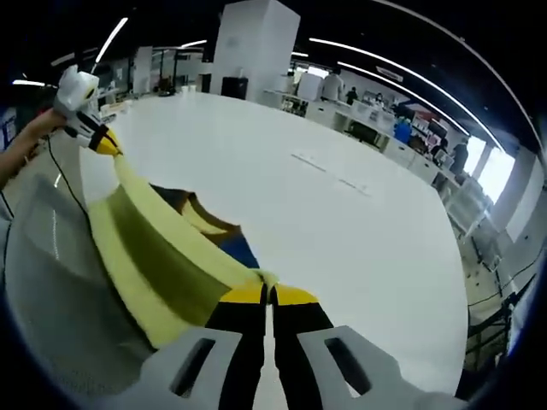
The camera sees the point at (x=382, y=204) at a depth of 460 mm.
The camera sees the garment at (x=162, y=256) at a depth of 214 mm.
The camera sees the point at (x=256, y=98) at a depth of 2611 mm.
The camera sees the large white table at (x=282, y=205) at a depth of 370 mm.
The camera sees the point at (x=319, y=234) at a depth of 327 mm.
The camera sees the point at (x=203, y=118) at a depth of 741 mm.
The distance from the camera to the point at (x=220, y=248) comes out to 264 mm.
